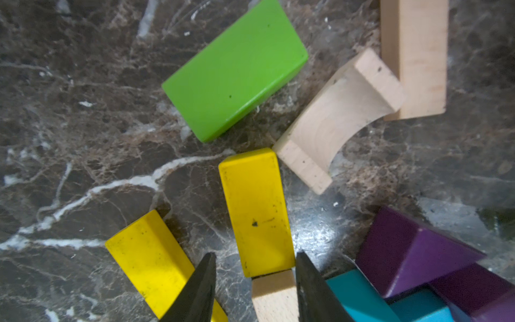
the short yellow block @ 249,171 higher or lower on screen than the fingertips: higher
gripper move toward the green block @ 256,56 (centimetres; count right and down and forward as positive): (0, -9, 3)
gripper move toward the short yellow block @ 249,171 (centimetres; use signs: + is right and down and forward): (0, -4, 1)
